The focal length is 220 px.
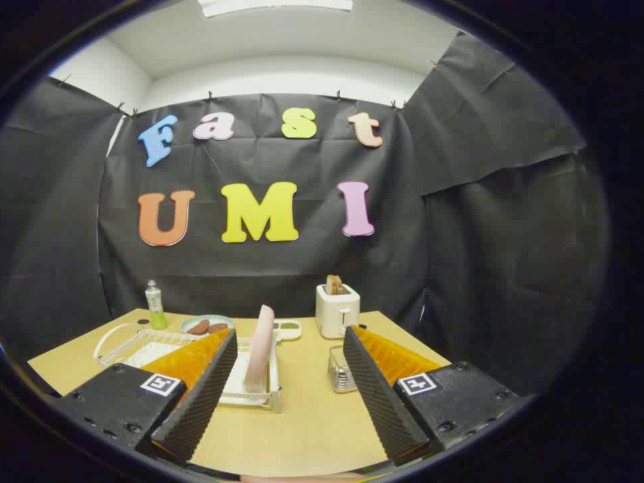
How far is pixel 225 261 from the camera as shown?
2.801ft

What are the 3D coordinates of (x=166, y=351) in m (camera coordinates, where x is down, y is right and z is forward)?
(0.360, -0.425, 0.407)

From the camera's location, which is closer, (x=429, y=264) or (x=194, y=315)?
(x=194, y=315)

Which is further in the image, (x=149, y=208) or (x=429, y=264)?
(x=429, y=264)

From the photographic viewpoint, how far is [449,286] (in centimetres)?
84.8

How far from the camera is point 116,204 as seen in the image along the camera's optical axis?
703 mm

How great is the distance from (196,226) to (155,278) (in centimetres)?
35.9

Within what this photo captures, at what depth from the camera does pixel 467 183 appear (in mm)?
690

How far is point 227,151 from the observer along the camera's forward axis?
0.86 meters

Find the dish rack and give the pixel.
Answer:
(253,392)

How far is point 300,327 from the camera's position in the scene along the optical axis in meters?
0.70

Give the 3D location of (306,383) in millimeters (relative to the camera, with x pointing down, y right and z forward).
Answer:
(363, -20, 382)

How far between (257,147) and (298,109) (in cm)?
35.5

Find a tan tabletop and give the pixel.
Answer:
[300,416]

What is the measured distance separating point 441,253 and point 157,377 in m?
1.08

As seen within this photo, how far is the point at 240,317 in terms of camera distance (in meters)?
0.85

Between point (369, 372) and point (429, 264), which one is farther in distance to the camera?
point (429, 264)

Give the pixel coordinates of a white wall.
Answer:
(286, 79)

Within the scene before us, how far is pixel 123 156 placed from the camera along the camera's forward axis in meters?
0.71

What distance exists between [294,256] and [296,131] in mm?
693

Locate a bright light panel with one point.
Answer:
(272,0)
